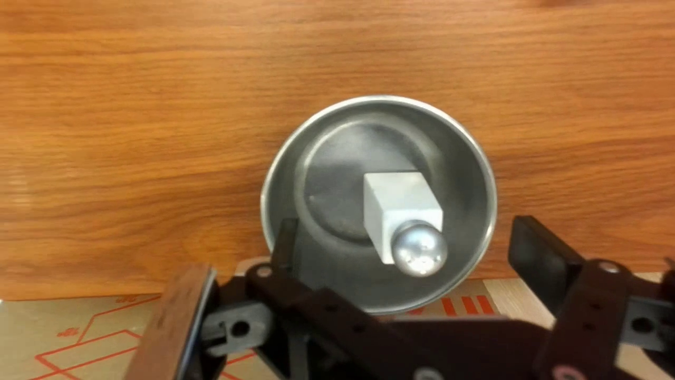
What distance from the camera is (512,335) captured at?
0.091 metres

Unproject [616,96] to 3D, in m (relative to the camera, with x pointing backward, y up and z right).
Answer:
(-0.233, 0.057, 0.167)

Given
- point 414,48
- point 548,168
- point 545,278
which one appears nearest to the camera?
point 545,278

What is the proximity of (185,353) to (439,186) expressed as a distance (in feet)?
0.619

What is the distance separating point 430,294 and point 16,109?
10.63 inches

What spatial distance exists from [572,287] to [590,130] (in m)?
0.181

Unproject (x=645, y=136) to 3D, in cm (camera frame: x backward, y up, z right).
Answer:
(-24.1, 3.4, 19.1)

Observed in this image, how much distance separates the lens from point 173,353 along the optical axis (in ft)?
0.274

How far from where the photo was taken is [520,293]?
0.881ft

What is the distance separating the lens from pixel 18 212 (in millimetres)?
251

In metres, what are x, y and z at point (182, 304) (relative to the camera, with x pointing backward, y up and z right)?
(-0.099, -0.029, -0.040)

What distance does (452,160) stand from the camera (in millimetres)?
230

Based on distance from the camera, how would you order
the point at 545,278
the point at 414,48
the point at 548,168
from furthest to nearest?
the point at 548,168, the point at 414,48, the point at 545,278

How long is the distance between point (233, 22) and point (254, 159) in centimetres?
7.9

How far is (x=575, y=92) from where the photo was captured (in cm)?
23.2

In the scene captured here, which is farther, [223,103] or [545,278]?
[223,103]

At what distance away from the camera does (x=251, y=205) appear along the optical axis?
252 mm

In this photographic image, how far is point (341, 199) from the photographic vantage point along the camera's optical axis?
248 mm

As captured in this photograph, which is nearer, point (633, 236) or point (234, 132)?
point (234, 132)

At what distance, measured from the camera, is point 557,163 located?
0.246m

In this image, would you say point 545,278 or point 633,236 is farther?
point 633,236

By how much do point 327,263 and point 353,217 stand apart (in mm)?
34

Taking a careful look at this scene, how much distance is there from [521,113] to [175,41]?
0.207 meters
